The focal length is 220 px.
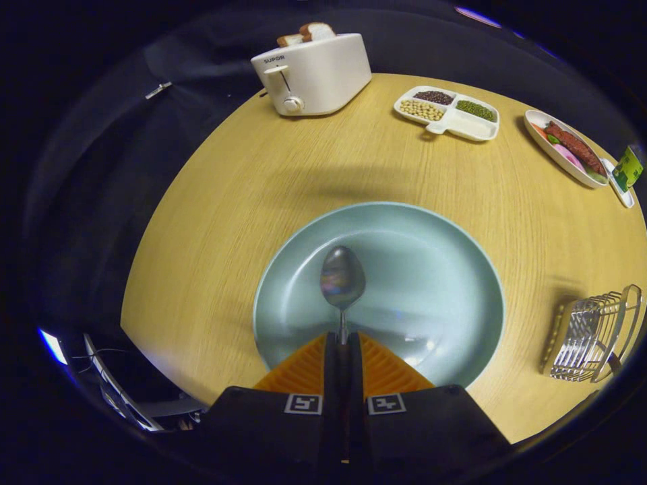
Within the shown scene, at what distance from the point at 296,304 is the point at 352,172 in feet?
0.58

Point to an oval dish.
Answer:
(566, 151)

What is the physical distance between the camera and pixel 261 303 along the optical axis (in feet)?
0.58

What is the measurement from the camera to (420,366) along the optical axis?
0.14m

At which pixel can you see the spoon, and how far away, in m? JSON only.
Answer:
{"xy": [342, 276], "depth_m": 0.174}

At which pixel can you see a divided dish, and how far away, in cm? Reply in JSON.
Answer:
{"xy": [448, 112], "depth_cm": 23.3}

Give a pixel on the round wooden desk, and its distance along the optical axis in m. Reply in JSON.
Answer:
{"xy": [246, 201], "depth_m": 0.273}

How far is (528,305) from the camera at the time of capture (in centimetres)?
13.0

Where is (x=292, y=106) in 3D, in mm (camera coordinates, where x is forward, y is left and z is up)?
(291, 58, 253)

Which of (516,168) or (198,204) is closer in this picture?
(516,168)

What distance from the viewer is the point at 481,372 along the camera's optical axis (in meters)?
0.11

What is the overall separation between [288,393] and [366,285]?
13.0 cm

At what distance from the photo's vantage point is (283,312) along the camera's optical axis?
18.5cm

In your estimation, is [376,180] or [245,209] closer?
[376,180]

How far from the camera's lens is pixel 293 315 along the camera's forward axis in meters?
0.18

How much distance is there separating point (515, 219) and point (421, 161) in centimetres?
13.4

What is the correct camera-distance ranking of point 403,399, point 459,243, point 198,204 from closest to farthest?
point 403,399 → point 459,243 → point 198,204

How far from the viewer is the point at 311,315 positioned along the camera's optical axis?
18.0 centimetres

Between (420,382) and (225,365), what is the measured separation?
21.4 centimetres

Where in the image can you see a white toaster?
(311, 73)

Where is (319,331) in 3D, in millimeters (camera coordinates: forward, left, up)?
(173, 5, -85)

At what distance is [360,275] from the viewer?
177 millimetres
